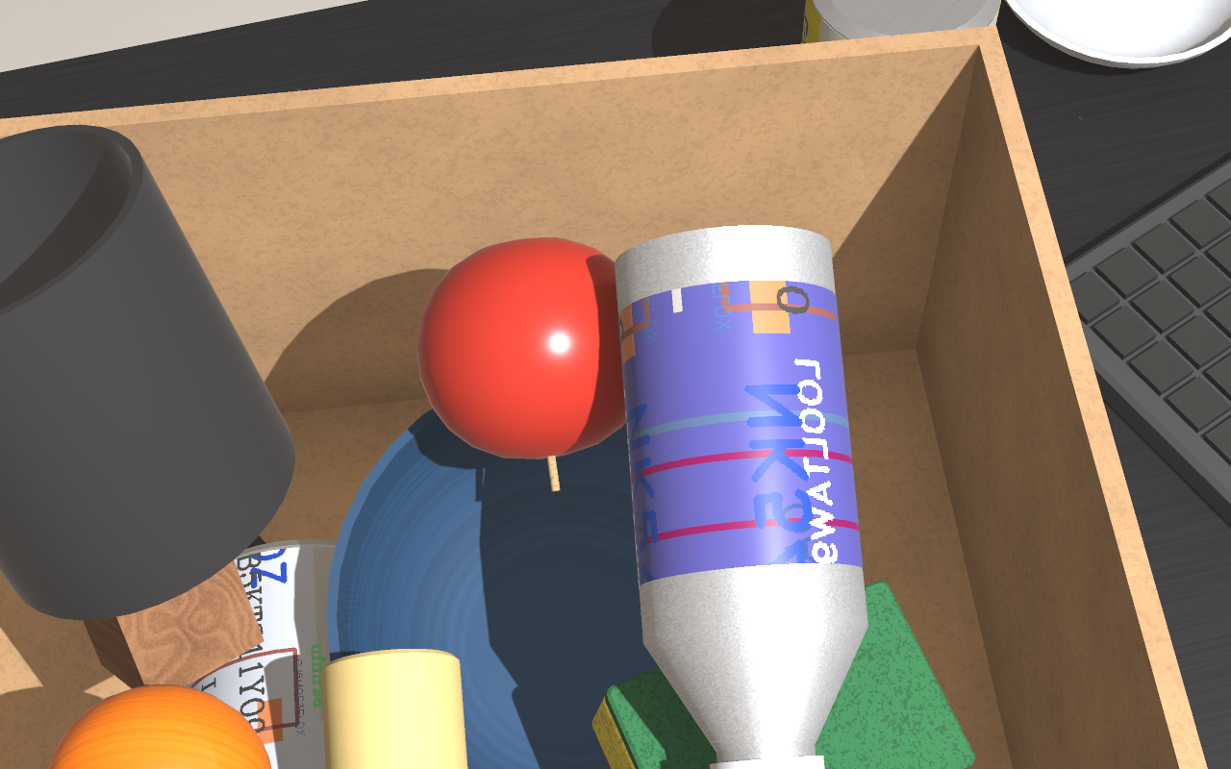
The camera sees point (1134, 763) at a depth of 21 inches.
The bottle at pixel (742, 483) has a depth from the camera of 21 inches.
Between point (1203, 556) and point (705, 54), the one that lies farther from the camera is point (1203, 556).
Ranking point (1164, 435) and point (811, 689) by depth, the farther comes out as point (1164, 435).
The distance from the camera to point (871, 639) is 23 inches.
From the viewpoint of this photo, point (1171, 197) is 31 inches away.
